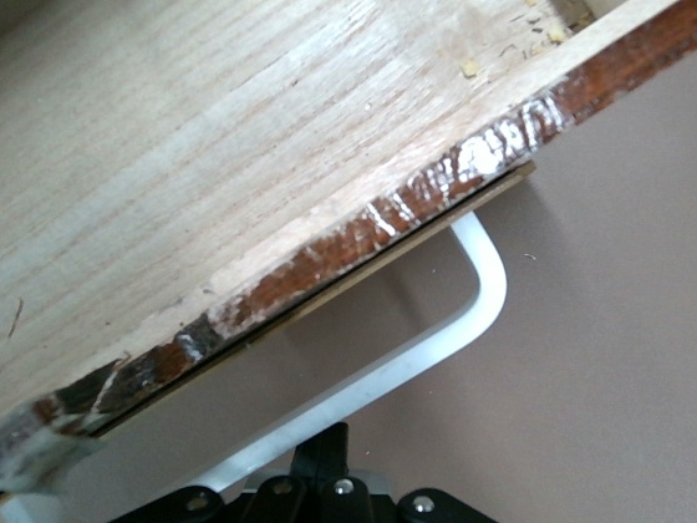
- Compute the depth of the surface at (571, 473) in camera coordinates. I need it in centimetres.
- 27.3 cm
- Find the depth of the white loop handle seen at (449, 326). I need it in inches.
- 5.2 in
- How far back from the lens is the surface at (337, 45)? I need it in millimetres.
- 164 mm
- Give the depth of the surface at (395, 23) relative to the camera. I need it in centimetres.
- 16.1 cm
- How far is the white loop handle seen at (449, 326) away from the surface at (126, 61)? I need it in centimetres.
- 14.6 cm
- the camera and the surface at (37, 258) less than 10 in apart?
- Yes
